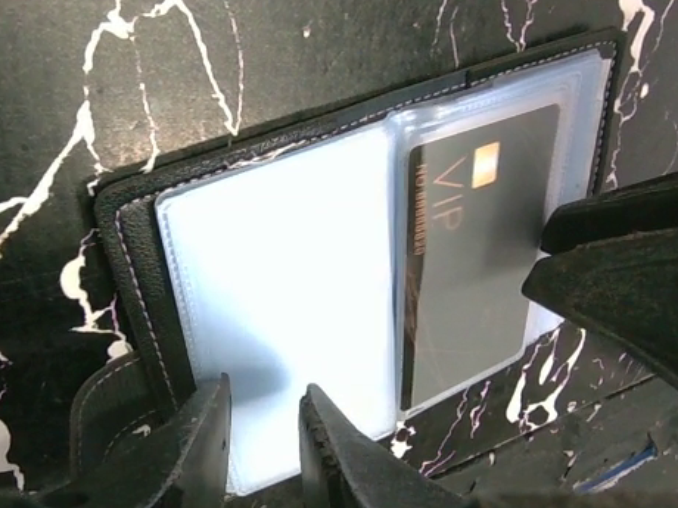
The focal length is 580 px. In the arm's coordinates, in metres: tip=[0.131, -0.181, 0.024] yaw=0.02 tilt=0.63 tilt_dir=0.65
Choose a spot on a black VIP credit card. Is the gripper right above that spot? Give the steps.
Black VIP credit card: at (478, 181)
Spot straight below the gripper: (250, 378)
Gap right in the picture ≈ 0.070 m
Gap up in the picture ≈ 0.045 m
Picture right, in the arm's axes = (cos(yaw), sin(yaw)) = (cos(0.02), sin(0.02)) = (1.000, 0.020)
Picture up, in the arm's axes = (-sin(yaw), cos(yaw)) = (-0.020, 1.000)
Move = gap right × picture right + gap up × picture up = 0.070 × (1.000, 0.020) + 0.045 × (-0.020, 1.000) = (0.069, 0.046) m
Goal = tip + move = (0.131, -0.181) + (0.069, 0.046) = (0.200, -0.135) m
Distance to move = √(0.069² + 0.046²) = 0.083 m
Lined up (within 0.02 m)? 0.083 ≥ 0.02, so no
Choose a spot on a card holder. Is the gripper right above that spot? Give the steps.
Card holder: at (261, 254)
Spot straight below the gripper: (250, 378)
Gap right in the picture ≈ 0.005 m
Gap up in the picture ≈ 0.035 m
Picture right, in the arm's axes = (cos(yaw), sin(yaw)) = (cos(0.02), sin(0.02)) = (1.000, 0.020)
Picture up, in the arm's axes = (-sin(yaw), cos(yaw)) = (-0.020, 1.000)
Move = gap right × picture right + gap up × picture up = 0.005 × (1.000, 0.020) + 0.035 × (-0.020, 1.000) = (0.004, 0.035) m
Goal = tip + move = (0.131, -0.181) + (0.004, 0.035) = (0.135, -0.146) m
Distance to move = √(0.004² + 0.035²) = 0.035 m
Lined up (within 0.02 m)? 0.035 ≥ 0.02, so no
